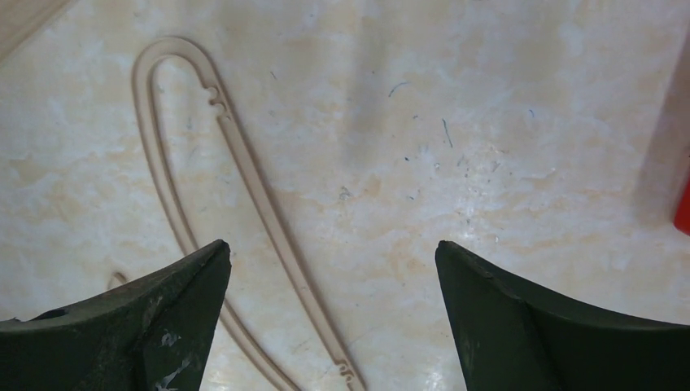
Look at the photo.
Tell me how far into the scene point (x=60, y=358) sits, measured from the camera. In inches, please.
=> roughly 2 in
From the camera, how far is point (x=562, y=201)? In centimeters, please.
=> roughly 29 cm
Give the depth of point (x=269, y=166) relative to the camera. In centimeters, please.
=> roughly 32 cm
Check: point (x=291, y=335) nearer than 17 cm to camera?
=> no
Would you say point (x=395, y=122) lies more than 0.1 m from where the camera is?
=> yes
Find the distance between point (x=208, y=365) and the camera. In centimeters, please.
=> roughly 39 cm
